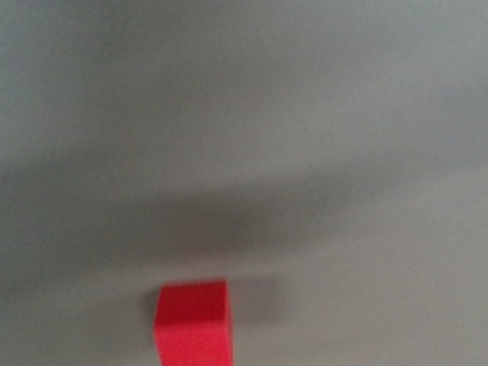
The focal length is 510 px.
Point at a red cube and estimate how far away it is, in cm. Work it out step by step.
Position in the image: (192, 327)
Endpoints: (154, 333), (230, 327)
Span in the image = √((230 - 154)² + (333 - 327)²) = 76 px
Actual span ≈ 3.6 cm
Distance = focal length × actual span / span in the image = 510 × 3.6 / 76 = 24.2 cm
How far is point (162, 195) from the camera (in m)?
0.238
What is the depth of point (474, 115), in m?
0.223
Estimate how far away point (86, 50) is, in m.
0.205
